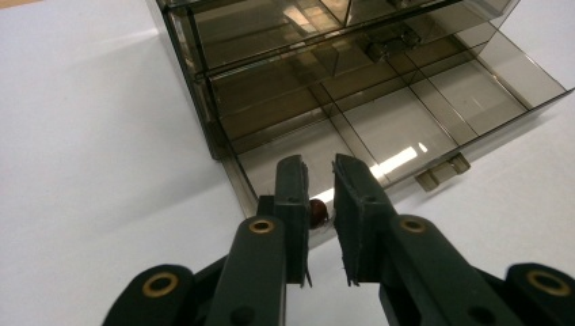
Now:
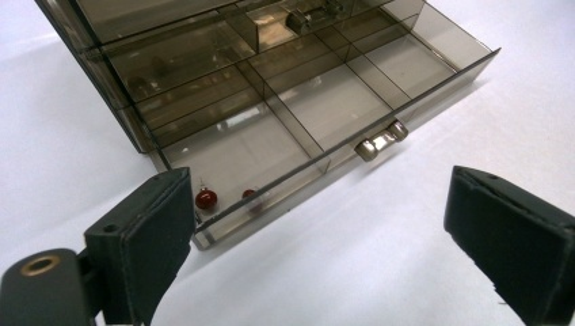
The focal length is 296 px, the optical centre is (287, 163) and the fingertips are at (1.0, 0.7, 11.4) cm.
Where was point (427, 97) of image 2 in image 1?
[494, 134]
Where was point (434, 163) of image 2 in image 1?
[490, 198]
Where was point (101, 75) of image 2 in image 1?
[200, 94]
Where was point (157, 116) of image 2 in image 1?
[236, 128]
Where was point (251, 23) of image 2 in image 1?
[334, 52]
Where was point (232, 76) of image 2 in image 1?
[303, 95]
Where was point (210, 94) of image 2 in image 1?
[284, 110]
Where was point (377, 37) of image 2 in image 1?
[442, 62]
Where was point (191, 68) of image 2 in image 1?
[273, 89]
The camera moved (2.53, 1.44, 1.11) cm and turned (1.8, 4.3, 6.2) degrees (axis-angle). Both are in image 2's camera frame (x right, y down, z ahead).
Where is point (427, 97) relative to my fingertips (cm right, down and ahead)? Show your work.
Same point in image 1: (494, 134)
Lens distortion: small
With the camera's turn undone = (494, 134) rotated by (-1.8, -4.3, -6.2) degrees = (458, 125)
Shift in x = 458 − 427 = 31 px
Pixels from centre = 458 − 287 = 171 px
Depth = (focal length × move right − pixels from centre × move ahead) ÷ shift = (296 × 2.53 − 171 × 1.11) ÷ 31 = (748.88 − 189.81) ÷ 31 = 559.07 ÷ 31 = 18.0 cm
Right of the camera = (x − centre x) × depth ÷ focal length = (427 − 287) × 18.0 ÷ 296 = 8.5 cm
Down from the camera = (y − centre y) × depth ÷ focal length = (97 − 163) × 18.0 ÷ 296 = -4.0 cm
From the fingertips = (right, down, depth) − fingertips = (8.5, -4.0, 18.0) − (1.0, 0.7, 11.4) = (7.5, -4.7, 6.6) cm
Would the fingertips close on that exact spot? no
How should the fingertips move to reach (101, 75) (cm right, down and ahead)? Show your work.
Same point in image 1: (200, 94)
Lens distortion: small
With the camera's turn undone = (200, 94) rotated by (-1.8, -4.3, -6.2) degrees = (169, 113)
Shift in x = 169 − 101 = 68 px
Pixels from centre = 169 − 287 = -118 px
Depth = (focal length × move right − pixels from centre × move ahead) ÷ shift = (296 × 2.53 − (-118) × 1.11) ÷ 68 = (748.88 − (-130.98)) ÷ 68 = 879.86 ÷ 68 = 12.9 cm
Right of the camera = (x − centre x) × depth ÷ focal length = (101 − 287) × 12.9 ÷ 296 = -8.1 cm
Down from the camera = (y − centre y) × depth ÷ focal length = (75 − 163) × 12.9 ÷ 296 = -3.8 cm
From the fingertips = (right, down, depth) − fingertips = (-8.1, -3.8, 12.9) − (1.0, 0.7, 11.4) = (-9.1, -4.5, 1.5) cm
Would the fingertips close on that exact spot? no
